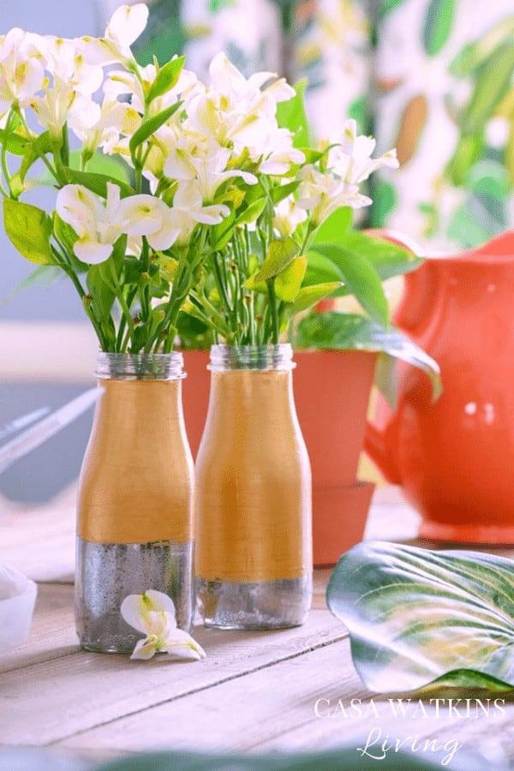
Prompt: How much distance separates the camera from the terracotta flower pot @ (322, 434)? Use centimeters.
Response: 112 cm

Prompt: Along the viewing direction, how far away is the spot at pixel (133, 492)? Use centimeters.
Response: 85 cm

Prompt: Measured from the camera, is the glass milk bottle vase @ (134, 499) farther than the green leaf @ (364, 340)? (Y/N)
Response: N

